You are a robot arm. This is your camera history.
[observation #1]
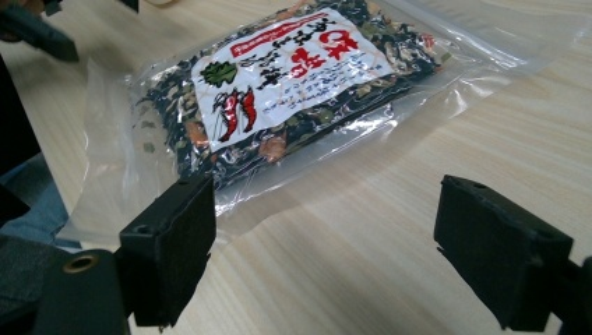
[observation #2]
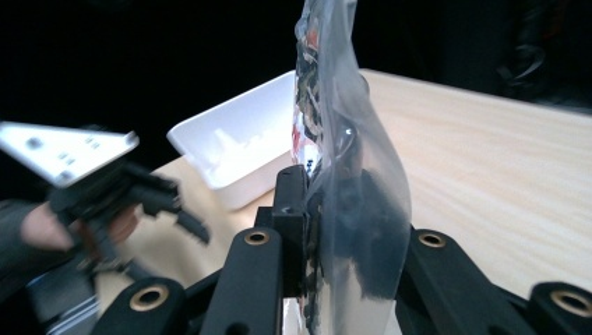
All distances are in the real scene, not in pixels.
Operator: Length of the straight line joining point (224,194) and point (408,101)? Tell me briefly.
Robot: The distance separating point (224,194) and point (408,101) is roughly 34cm.
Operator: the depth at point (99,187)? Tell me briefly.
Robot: The photo places point (99,187) at a depth of 28cm.
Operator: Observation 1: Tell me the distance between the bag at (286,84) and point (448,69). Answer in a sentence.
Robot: Point (448,69) lies at a distance from the bag at (286,84) of about 10cm.
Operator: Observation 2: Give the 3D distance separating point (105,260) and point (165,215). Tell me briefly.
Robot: Straight-line distance, point (105,260) to point (165,215): 19cm.
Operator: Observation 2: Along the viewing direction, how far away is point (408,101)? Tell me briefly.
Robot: Along the camera's viewing axis, point (408,101) is 51cm out.
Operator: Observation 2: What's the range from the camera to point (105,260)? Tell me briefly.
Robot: The distance from the camera to point (105,260) is 25cm.
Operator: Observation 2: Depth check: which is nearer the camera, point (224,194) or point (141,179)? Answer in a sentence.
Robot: Point (224,194) and point (141,179) differ in depth, and the closer of them is point (141,179).
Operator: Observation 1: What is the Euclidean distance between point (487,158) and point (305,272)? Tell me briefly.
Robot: From point (487,158) to point (305,272) it is 10cm.
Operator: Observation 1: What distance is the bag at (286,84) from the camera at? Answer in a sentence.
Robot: From where the picture was taken, the bag at (286,84) is about 19cm away.
